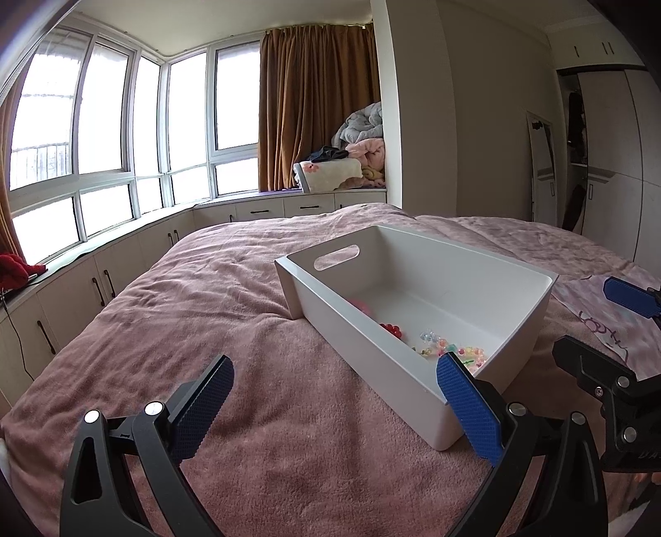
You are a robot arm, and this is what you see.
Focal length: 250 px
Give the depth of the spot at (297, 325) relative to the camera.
Approximately 35.4cm.
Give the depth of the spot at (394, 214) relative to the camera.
Approximately 70.6cm.
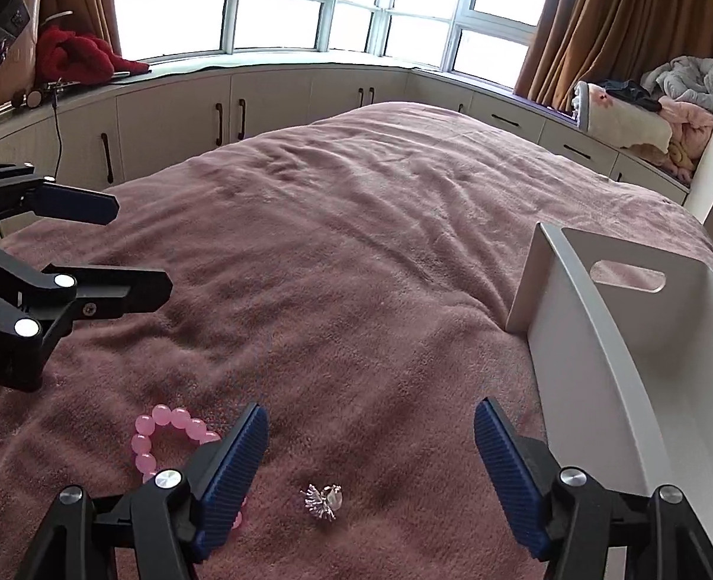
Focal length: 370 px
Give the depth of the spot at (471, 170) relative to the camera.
Approximately 49.5cm.
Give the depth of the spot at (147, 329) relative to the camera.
Approximately 22.7cm.
